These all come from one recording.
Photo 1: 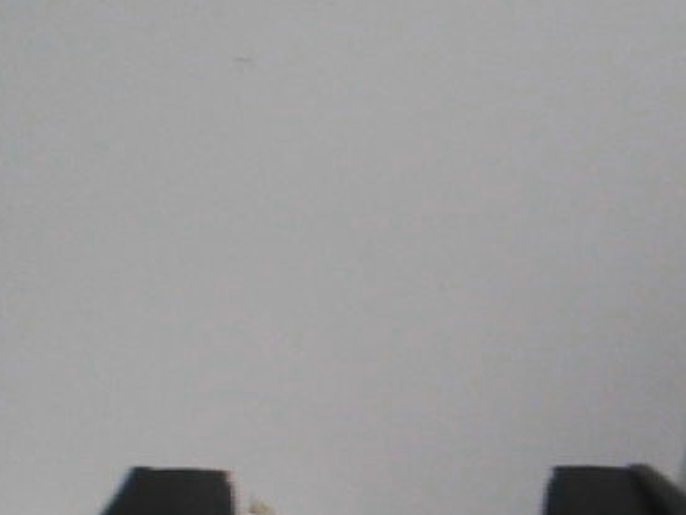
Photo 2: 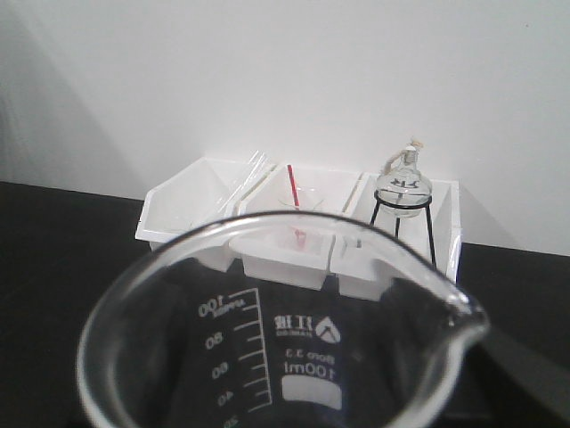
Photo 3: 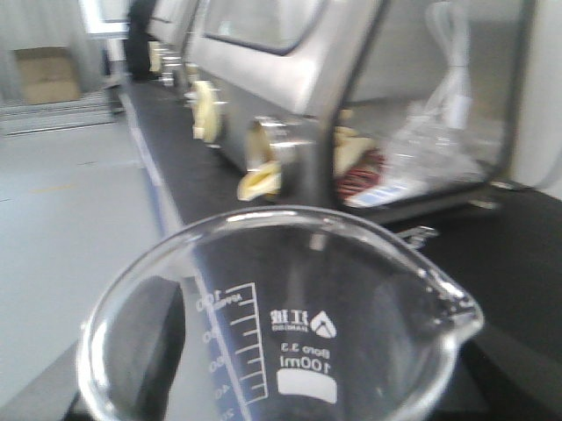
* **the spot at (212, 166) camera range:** 1085 millimeters
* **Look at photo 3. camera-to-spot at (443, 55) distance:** 722 millimeters
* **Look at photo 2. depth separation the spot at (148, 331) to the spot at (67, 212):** 801 millimeters
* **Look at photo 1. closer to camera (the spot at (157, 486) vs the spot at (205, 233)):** The spot at (157, 486)
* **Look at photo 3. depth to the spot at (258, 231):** 116 millimeters
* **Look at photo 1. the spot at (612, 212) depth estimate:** 747 millimeters
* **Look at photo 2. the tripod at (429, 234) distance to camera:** 621 millimeters
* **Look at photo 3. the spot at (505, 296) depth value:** 601 millimeters
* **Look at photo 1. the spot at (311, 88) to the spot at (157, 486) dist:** 656 millimeters
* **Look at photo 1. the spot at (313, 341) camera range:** 762 millimeters
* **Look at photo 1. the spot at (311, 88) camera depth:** 744 millimeters
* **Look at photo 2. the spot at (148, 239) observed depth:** 677 millimeters
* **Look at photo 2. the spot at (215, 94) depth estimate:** 803 millimeters
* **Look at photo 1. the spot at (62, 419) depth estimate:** 774 millimeters
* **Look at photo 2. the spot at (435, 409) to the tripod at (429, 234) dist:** 573 millimeters
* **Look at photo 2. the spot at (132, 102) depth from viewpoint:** 865 millimeters
